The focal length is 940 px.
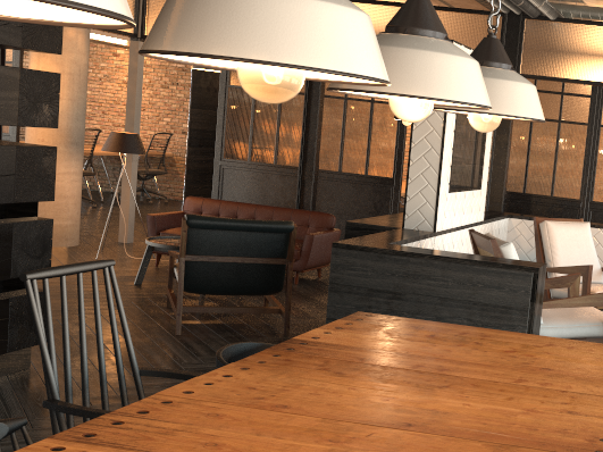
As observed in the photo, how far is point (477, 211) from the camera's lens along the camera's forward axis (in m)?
7.43

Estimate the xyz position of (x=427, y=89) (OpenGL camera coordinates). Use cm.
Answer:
(25, 28, -197)

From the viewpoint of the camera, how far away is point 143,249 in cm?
1059

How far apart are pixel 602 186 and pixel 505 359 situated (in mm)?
7363

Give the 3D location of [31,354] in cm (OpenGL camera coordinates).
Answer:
(-144, -74, -607)

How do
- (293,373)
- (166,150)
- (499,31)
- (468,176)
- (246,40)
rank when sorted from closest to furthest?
(246,40) → (293,373) → (468,176) → (499,31) → (166,150)

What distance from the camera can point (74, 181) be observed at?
408 inches

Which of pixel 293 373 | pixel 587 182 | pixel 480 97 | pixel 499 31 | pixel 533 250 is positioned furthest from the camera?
pixel 587 182

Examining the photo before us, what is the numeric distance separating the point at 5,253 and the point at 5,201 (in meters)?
0.26

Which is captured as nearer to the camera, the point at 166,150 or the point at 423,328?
the point at 423,328

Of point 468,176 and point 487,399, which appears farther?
point 468,176

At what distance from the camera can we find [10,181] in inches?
213

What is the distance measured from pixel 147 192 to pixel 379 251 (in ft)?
34.0

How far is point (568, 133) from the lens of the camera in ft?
32.8

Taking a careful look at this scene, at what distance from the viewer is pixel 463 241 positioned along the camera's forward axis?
716 cm

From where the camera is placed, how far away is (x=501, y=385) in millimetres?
2680

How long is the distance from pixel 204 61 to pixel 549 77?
7802mm

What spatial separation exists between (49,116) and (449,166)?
243 centimetres

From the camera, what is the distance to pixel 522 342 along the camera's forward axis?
10.7 feet

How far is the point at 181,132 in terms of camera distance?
1617 centimetres

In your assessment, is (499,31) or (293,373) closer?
(293,373)

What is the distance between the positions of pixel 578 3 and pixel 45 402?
8900 mm

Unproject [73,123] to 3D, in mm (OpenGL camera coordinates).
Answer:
(-2067, 979, -10271)
